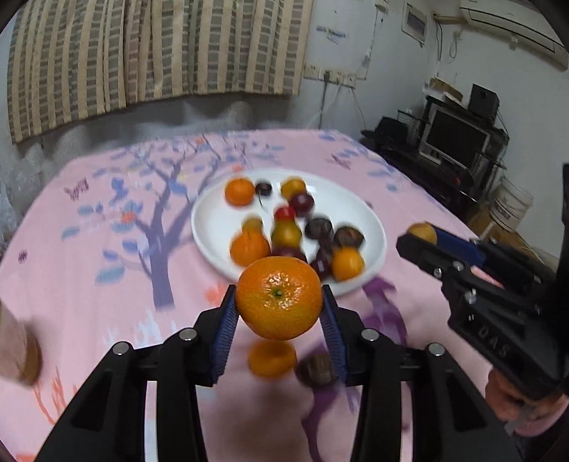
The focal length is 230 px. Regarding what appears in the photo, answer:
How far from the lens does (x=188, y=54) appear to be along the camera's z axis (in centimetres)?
63.9

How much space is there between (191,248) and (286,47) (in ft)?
3.148

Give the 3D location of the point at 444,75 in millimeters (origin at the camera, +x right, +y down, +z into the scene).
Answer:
(1147, -1116, 1051)

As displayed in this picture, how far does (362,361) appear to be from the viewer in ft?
0.209

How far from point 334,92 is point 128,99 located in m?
1.025

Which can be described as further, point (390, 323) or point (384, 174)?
point (384, 174)

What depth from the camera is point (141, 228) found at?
27.8 centimetres

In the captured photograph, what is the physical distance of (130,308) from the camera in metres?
0.189

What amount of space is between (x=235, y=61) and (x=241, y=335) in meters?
1.019

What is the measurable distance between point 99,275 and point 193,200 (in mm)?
188

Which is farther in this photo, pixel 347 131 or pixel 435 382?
pixel 347 131

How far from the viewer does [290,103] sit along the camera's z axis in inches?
41.26

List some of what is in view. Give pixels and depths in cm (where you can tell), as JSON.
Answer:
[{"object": "white bucket", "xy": [511, 208]}, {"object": "orange tangerine", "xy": [278, 298], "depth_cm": 9.5}, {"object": "monitor", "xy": [455, 144], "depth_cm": 108.4}, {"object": "dark brown fruit", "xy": [317, 368], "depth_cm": 16.2}]

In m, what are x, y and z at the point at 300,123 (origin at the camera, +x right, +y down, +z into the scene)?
(0.090, -0.577, 1.137)

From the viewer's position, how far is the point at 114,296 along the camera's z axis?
19.3cm

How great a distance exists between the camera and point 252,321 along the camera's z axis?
0.096 m

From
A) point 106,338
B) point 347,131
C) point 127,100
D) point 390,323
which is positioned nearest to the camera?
point 106,338

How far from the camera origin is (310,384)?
16.5 centimetres
